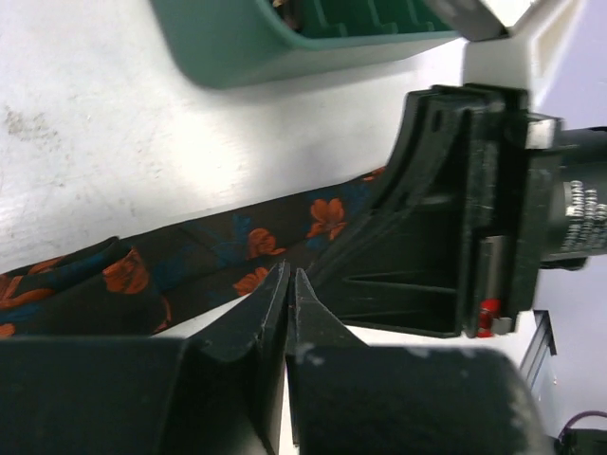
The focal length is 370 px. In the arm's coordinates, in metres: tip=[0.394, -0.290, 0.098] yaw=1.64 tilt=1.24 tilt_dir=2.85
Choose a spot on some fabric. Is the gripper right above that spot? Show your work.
Fabric: pixel (139, 284)
Going straight down, the gripper lands at: (196, 281)
Gap right in the image: about -0.039 m
Gap up in the image: about -0.004 m
Image right, in the arm's axes = (cos(yaw), sin(yaw)) = (cos(1.64), sin(1.64)) = (-0.069, 0.998)
Image up, in the arm's axes = (-sin(yaw), cos(yaw)) = (-0.998, -0.069)
Move = gap right * image right + gap up * image up = -0.039 * (-0.069, 0.998) + (-0.004) * (-0.998, -0.069) = (0.007, -0.039) m
Goal = tip + move = (0.394, -0.290) + (0.007, -0.039) = (0.401, -0.329) m
Distance to move = sqrt(0.007^2 + (-0.039)^2) = 0.040 m
Lined up (within 0.02 m)? 0.040 >= 0.02, so no
